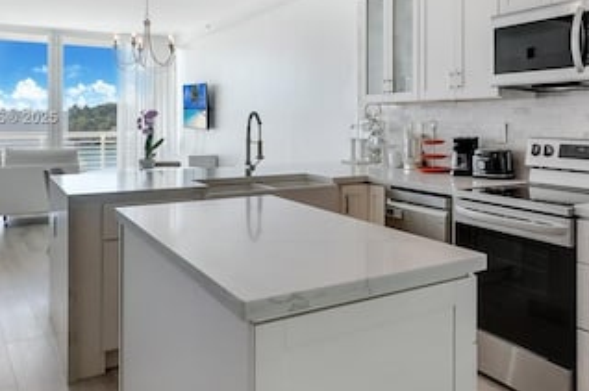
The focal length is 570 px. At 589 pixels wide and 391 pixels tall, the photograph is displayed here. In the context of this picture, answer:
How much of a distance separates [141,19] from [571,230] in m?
7.41

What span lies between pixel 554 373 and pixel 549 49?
57.7 inches

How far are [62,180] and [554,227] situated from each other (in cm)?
253

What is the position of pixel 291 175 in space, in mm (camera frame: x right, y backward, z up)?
(2, -3516, 130)

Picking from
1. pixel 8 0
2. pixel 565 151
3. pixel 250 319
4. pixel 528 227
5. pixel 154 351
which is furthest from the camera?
pixel 8 0

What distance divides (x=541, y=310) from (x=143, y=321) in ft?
5.15

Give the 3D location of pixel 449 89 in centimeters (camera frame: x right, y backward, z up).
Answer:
(94, -334, 64)

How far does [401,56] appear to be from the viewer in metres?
3.82

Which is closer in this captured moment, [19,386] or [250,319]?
[250,319]

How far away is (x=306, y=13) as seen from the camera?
5.54 meters

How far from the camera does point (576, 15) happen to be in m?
2.34

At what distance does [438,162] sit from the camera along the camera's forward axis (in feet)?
12.4

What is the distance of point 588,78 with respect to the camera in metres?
2.35

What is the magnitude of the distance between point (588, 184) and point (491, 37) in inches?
37.6

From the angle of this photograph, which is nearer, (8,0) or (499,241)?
(499,241)

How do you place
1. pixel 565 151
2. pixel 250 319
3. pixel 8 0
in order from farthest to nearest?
1. pixel 8 0
2. pixel 565 151
3. pixel 250 319

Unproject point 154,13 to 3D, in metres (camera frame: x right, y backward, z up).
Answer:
(-1.78, -7.76, 2.39)

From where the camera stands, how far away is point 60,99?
965 cm

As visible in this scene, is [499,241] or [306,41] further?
[306,41]

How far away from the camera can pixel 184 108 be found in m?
9.56

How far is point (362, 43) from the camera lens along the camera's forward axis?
14.1 feet

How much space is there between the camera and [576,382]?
2.27 m

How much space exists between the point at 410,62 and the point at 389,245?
2.61 meters
